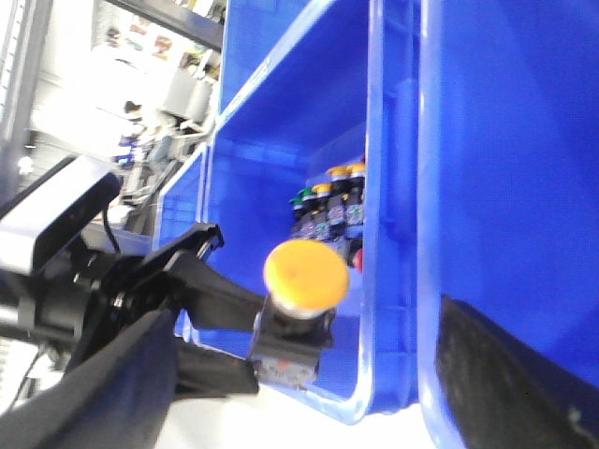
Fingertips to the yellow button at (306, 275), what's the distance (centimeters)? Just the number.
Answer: 7.2
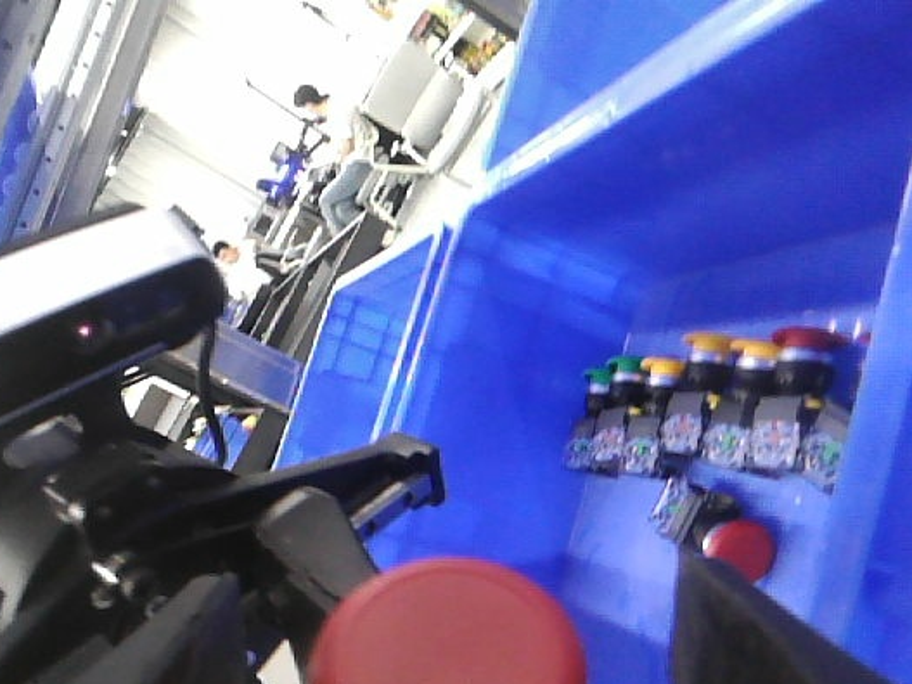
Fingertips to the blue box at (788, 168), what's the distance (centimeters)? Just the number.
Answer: 35.4
